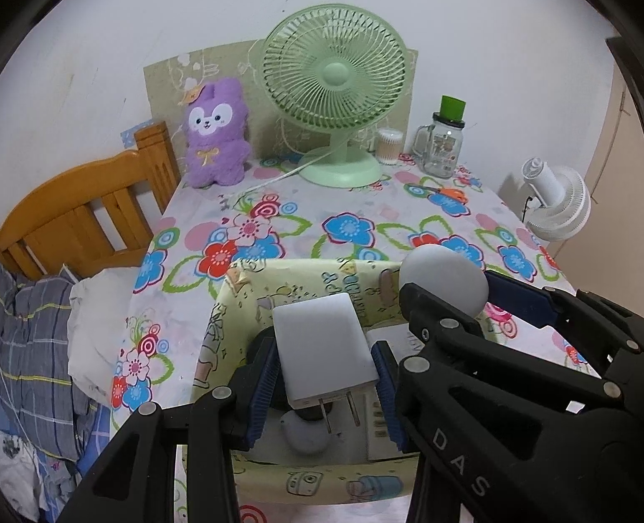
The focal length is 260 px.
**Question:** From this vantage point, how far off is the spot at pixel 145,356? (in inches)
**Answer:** About 8.7 inches from the camera.

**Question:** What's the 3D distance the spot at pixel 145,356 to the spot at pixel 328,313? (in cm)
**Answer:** Just about 24.0 centimeters.

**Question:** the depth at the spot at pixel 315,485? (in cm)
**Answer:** Estimated at 8.7 centimeters.

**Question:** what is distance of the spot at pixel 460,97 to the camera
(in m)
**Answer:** 0.502 meters, roughly.

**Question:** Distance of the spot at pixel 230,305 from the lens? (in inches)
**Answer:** 6.7 inches from the camera.

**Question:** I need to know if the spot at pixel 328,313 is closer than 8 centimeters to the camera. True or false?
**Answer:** False

